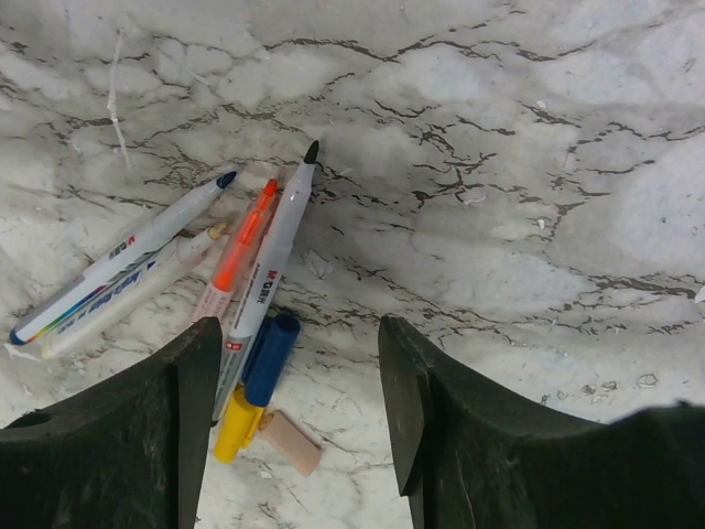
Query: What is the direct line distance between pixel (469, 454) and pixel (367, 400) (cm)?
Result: around 13.4 cm
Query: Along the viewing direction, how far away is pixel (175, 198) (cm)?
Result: around 16.1 cm
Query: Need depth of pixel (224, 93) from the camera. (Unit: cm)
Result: around 14.1 cm
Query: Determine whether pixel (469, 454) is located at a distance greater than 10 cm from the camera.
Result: no
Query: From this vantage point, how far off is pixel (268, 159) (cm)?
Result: around 15.0 cm
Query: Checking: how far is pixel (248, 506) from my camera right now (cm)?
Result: around 24.4 cm
